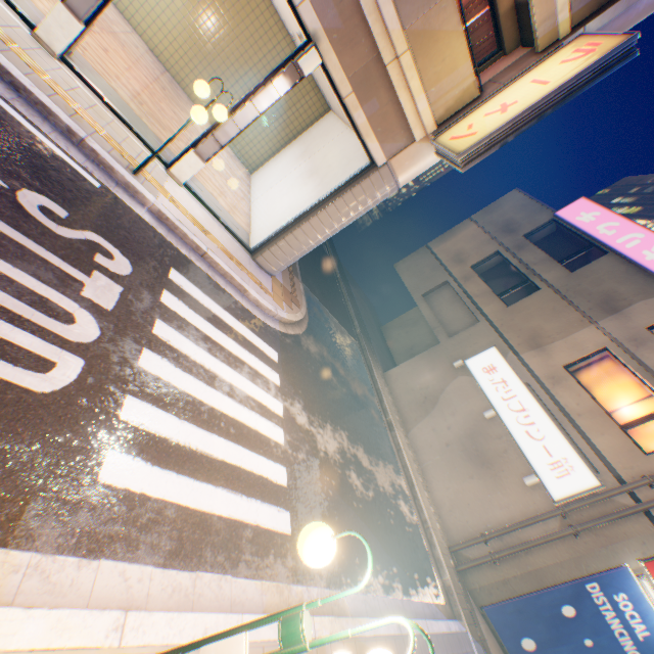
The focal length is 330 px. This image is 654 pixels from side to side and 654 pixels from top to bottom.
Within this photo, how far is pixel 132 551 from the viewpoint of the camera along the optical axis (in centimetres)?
320

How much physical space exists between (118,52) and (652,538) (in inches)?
789

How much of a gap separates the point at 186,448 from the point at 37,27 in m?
8.14

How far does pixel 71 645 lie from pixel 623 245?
1944 centimetres

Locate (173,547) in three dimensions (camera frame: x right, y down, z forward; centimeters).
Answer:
(-167, 240, 356)

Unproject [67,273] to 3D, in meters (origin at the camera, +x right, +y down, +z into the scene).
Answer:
(-3.34, -0.69, 4.21)

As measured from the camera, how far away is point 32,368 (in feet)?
10.8

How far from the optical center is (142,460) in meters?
3.77

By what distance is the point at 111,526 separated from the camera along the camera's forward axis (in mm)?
3162

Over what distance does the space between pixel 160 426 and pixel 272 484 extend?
2.22 metres

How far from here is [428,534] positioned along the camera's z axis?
34.6ft

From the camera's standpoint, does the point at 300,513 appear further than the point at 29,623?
Yes

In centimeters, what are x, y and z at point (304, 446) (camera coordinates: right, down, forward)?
(-49, 255, 699)

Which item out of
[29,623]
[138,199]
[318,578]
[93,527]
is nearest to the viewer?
[29,623]

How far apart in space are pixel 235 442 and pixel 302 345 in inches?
196

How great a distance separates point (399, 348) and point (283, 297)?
15.1 meters

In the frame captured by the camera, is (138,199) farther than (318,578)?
Yes

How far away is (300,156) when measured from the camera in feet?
41.0

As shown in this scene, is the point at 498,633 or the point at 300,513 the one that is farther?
the point at 498,633

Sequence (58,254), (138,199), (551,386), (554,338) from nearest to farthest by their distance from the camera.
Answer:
(58,254) → (138,199) → (551,386) → (554,338)

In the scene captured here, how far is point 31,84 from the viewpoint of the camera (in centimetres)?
519

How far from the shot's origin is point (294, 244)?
938 cm

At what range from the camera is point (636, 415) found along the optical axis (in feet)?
36.7
